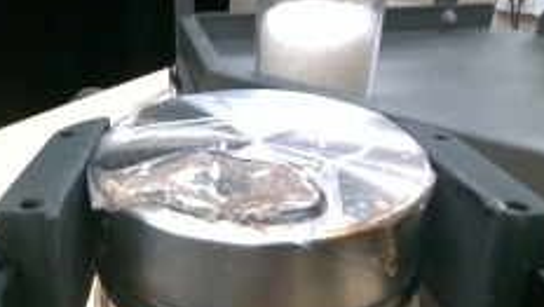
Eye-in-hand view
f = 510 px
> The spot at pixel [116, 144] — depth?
9 cm
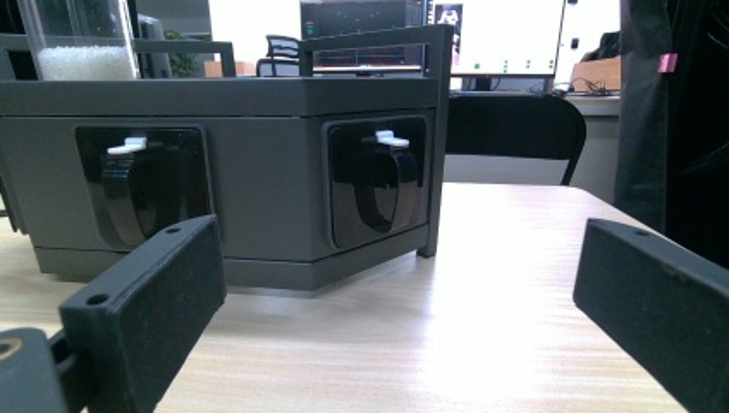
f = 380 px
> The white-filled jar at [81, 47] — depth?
19 cm
